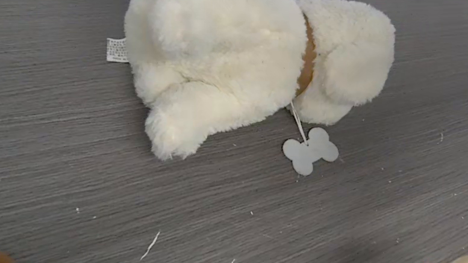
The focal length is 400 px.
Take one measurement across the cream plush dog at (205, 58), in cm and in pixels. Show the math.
Real span ~ 20.2 cm
Edges: (125, 28), (346, 113)
Span in pixels = sqrt((346 - 125)**2 + (113 - 28)**2) = 237 px
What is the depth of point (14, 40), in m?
0.347
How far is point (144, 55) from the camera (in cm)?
31.9
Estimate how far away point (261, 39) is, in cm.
30.0
